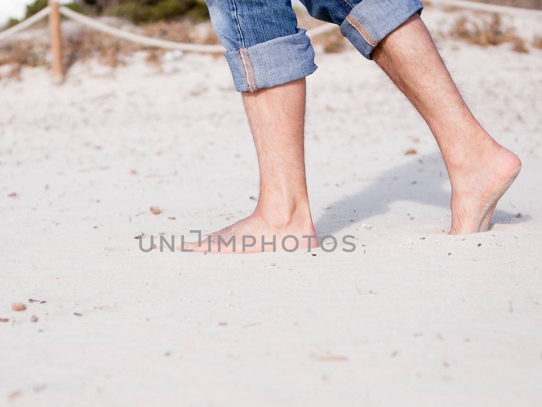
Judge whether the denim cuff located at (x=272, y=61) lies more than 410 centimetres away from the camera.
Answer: no
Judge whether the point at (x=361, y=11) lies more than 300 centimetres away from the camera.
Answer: no
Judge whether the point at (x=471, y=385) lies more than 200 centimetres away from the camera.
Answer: no
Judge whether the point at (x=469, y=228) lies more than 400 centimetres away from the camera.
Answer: no
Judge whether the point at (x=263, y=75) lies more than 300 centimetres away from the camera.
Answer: no
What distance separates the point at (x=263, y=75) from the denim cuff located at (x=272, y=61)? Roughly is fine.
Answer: 3 centimetres
